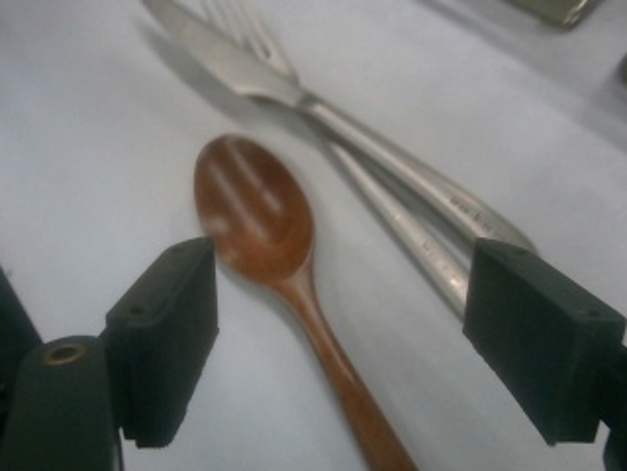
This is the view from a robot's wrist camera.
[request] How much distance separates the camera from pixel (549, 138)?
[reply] 17.7 centimeters
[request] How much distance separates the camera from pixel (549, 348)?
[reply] 7.3 centimeters
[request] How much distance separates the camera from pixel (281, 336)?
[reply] 15.8 centimeters
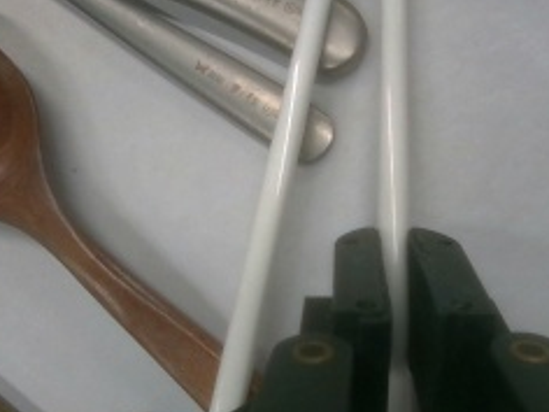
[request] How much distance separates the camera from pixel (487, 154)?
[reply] 10.8 centimeters
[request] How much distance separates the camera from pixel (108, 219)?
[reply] 13.3 centimeters
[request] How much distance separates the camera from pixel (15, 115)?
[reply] 13.3 centimeters
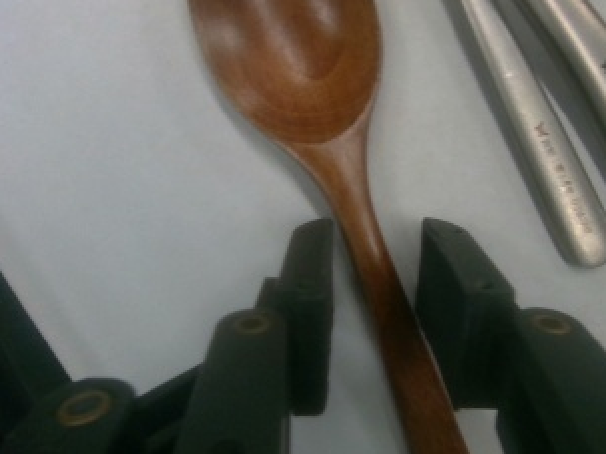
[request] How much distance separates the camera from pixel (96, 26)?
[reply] 11.7 centimeters
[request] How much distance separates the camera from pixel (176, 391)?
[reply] 6.5 centimeters
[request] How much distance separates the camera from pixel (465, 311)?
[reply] 6.7 centimeters
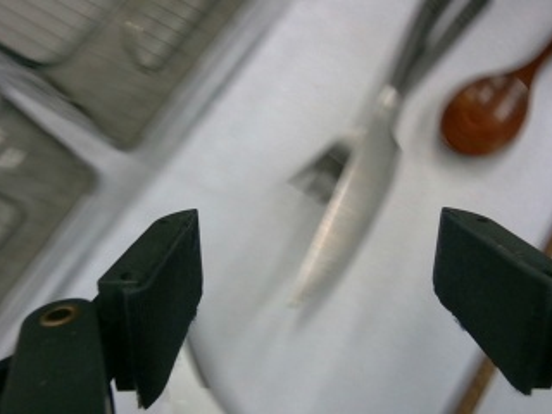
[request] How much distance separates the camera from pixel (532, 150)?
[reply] 20.5 centimeters
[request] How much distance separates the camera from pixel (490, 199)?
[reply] 19.8 centimeters
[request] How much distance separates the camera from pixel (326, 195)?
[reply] 20.1 centimeters
